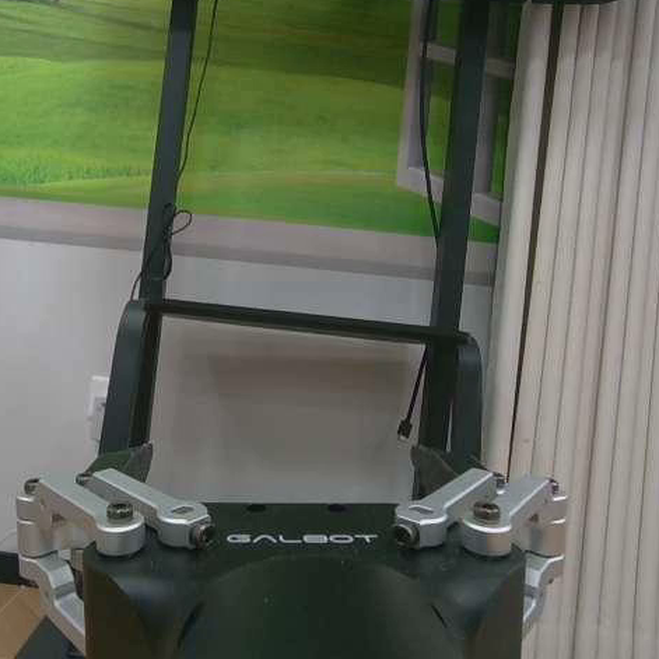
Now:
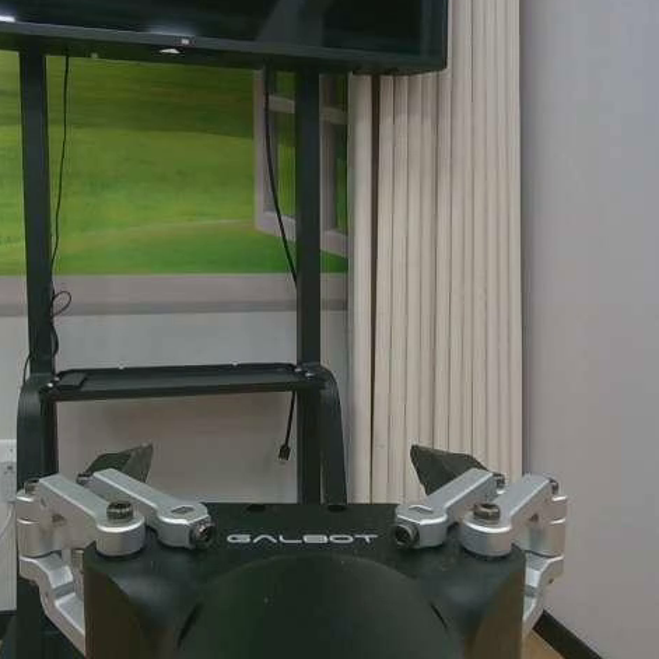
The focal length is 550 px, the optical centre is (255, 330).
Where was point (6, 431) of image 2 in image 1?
[104, 368]
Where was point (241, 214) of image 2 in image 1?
[382, 168]
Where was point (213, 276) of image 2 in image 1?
[343, 231]
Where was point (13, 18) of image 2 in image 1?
out of view
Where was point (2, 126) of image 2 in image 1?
[147, 61]
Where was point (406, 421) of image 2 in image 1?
[560, 414]
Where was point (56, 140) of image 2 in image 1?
[197, 77]
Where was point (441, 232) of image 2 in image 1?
[625, 194]
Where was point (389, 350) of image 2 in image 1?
[546, 326]
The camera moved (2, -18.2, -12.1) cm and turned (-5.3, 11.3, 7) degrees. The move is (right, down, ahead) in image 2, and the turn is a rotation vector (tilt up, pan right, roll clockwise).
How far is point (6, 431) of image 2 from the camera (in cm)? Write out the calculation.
Same point in image 1: (104, 368)
Lens distortion: small
With the camera's turn undone = (104, 368) rotated by (5.3, -11.3, -7) degrees = (-17, 344)
Disparity in y = 344 - 431 = -87 px
Pixels from centre = 344 - 330 = 14 px
Depth = (focal length · move down - pixels from centre · move ahead) / disparity = (550 · (-18.2) - 14 · (-12.1)) / (-87) = (-10010 - (-169.4)) / (-87) = -9840.6 / (-87) = 113.1 cm
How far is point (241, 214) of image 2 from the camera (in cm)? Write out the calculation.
Same point in image 1: (382, 168)
Lens distortion: small
With the camera's turn undone = (382, 168) rotated by (5.3, -11.3, -7) degrees = (250, 107)
Disparity in y = 107 - 214 = -107 px
Pixels from centre = 107 - 330 = -223 px
Depth = (focal length · move down - pixels from centre · move ahead) / disparity = (550 · (-18.2) - (-223) · (-12.1)) / (-107) = (-10010 - 2698.3) / (-107) = -12708.3 / (-107) = 118.8 cm
